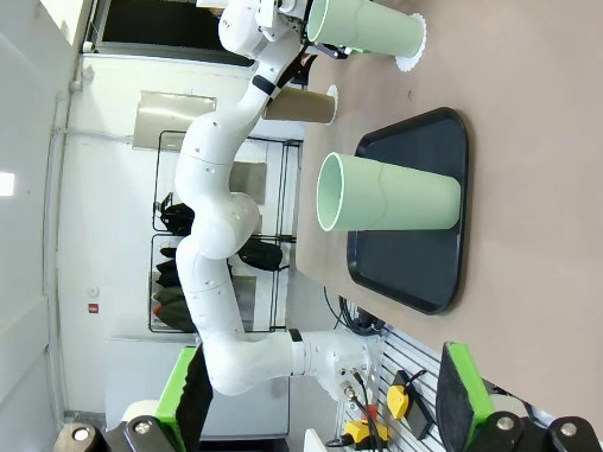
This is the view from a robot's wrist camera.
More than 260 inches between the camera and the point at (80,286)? no
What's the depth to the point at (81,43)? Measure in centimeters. 376.9 centimeters
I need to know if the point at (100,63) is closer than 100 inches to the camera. no
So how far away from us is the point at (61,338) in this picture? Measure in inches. 150.7 inches
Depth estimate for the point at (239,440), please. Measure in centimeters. 481.6 centimeters
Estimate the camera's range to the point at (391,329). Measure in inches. 36.6 inches
